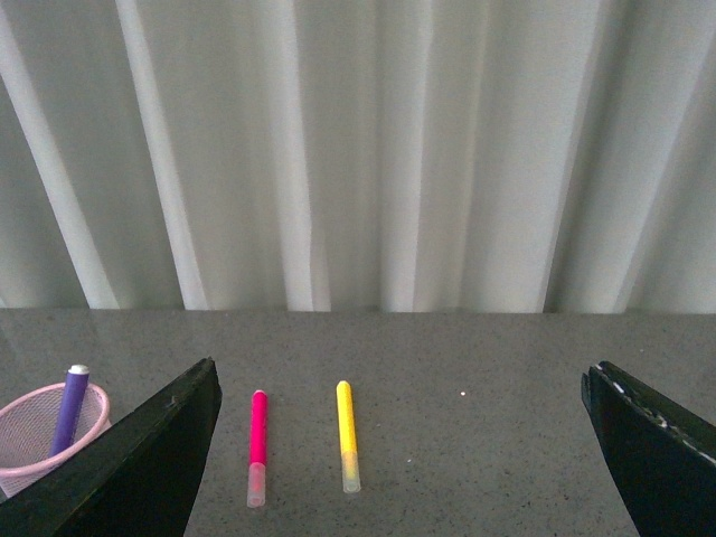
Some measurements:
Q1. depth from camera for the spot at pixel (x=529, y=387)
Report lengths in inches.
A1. About 20.0 inches.

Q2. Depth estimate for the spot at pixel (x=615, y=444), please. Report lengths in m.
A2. Its depth is about 0.088 meters.

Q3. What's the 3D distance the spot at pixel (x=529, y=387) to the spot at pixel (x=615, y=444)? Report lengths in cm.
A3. About 45.5 centimeters apart.

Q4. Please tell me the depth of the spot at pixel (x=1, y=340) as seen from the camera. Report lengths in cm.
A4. 59.5 centimeters from the camera.

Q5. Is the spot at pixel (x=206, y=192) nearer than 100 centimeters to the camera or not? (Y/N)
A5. Y.

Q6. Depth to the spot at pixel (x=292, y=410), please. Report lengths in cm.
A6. About 48.2 centimeters from the camera.

